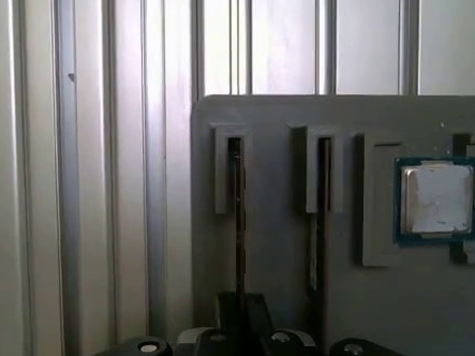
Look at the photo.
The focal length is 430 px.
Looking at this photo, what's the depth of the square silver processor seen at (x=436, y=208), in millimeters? 179 millimeters.
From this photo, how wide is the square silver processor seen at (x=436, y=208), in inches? 1.2 inches.
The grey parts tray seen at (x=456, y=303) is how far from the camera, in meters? 0.194 meters.
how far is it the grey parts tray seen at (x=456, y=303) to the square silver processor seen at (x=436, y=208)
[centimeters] 5.1 centimeters.
